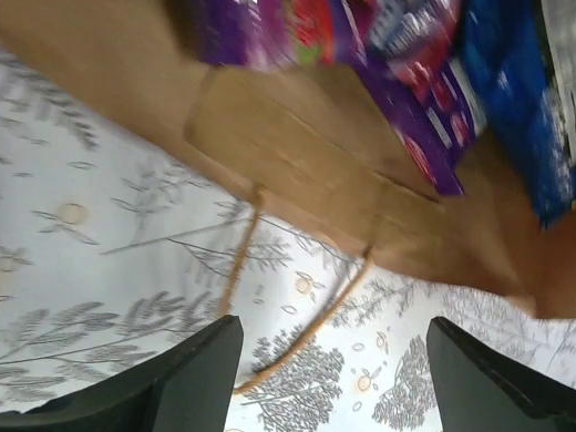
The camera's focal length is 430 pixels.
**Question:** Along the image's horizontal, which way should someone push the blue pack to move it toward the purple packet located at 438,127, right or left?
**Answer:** left

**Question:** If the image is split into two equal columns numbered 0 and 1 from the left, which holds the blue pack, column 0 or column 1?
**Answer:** column 1

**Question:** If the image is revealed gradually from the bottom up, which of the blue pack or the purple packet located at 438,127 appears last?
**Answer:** the blue pack

